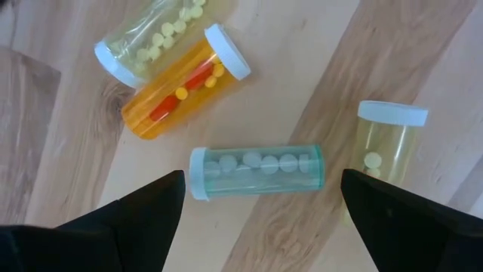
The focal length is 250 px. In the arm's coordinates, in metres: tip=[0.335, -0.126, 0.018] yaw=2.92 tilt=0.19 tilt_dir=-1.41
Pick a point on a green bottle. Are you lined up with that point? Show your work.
Green bottle: pixel (256, 171)
Spot straight below the gripper: (265, 175)
Error right in the image ≈ -0.004 m
Error up in the image ≈ 0.001 m
Image right, in the arm's axes = (cos(yaw), sin(yaw)) = (cos(2.92), sin(2.92)) = (-0.976, 0.220)
Image up, in the arm's axes = (-sin(yaw), cos(yaw)) = (-0.220, -0.976)
Move = error right · image right + error up · image up = -0.004 · (-0.976, 0.220) + 0.001 · (-0.220, -0.976) = (0.004, -0.002) m
Target = tip + move = (0.335, -0.126) + (0.004, -0.002) = (0.339, -0.128) m
Distance to move = √(0.004² + (-0.002)²) = 0.004 m
Lined up (within 0.02 m)? 0.004 < 0.02, so yes
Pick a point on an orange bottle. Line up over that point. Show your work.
Orange bottle: pixel (185, 89)
Spot straight below the gripper: (265, 175)
Error right in the image ≈ -0.040 m
Error up in the image ≈ 0.040 m
Image right, in the arm's axes = (cos(yaw), sin(yaw)) = (cos(2.92), sin(2.92)) = (-0.976, 0.220)
Image up, in the arm's axes = (-sin(yaw), cos(yaw)) = (-0.220, -0.976)
Move = error right · image right + error up · image up = -0.040 · (-0.976, 0.220) + 0.040 · (-0.220, -0.976) = (0.030, -0.048) m
Target = tip + move = (0.335, -0.126) + (0.030, -0.048) = (0.365, -0.174) m
Distance to move = √(0.030² + (-0.048)²) = 0.057 m
Lined up already (within 0.02 m)? 0.057 ≥ 0.02, so no
